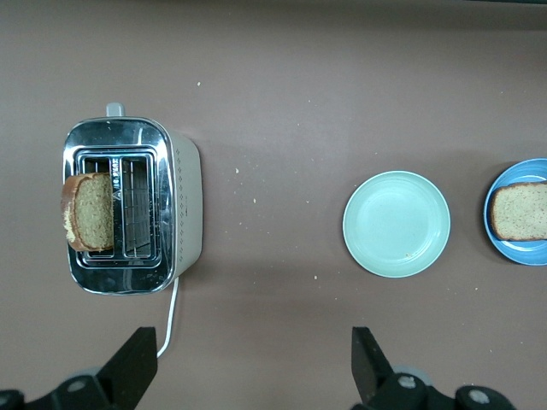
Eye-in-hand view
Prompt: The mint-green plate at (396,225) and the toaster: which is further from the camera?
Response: The mint-green plate lies farther out.

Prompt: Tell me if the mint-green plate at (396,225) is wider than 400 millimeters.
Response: no

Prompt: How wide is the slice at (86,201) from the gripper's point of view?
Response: I'd estimate 69 millimeters.

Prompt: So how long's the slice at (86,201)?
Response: That's around 101 millimeters.

